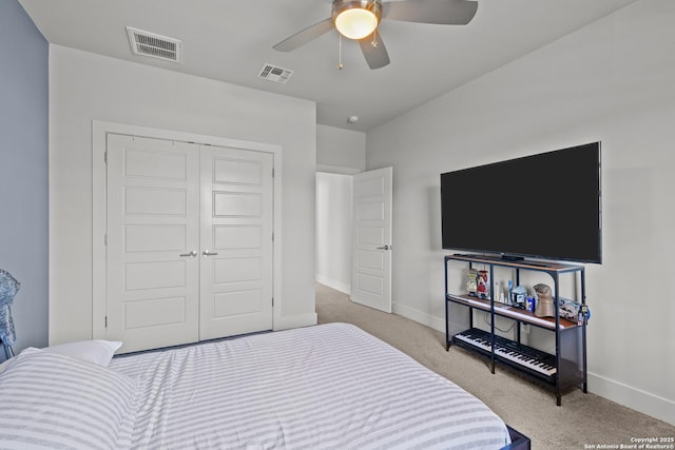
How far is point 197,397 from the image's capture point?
120cm

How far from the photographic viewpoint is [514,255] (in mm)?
2590

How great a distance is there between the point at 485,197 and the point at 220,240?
2714 millimetres

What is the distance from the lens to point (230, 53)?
2764mm

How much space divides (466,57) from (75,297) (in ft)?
13.5

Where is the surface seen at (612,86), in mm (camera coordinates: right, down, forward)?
(1974, -992, 2205)

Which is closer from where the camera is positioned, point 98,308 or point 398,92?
point 98,308

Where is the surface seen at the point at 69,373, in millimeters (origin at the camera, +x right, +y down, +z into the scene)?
(-907, 502, 1037)

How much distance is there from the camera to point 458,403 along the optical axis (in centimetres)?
118

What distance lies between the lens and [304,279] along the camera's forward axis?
12.4ft

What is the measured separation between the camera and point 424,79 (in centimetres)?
321

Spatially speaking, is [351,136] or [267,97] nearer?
[267,97]

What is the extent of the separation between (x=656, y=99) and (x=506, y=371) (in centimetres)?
225

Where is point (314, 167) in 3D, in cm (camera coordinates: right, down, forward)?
(-28, -72, 382)

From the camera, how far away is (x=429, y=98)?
3.68m

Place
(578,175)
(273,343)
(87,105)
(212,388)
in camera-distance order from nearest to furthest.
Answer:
(212,388) < (273,343) < (578,175) < (87,105)

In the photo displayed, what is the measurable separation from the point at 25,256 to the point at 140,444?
6.85 feet

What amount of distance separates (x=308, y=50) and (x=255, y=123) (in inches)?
44.1

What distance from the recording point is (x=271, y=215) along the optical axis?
11.8 ft

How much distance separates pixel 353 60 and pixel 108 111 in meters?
2.33

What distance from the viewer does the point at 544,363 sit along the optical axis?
2.32 m

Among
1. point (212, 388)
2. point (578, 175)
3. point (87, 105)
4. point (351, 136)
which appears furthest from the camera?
point (351, 136)

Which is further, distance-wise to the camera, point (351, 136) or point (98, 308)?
point (351, 136)
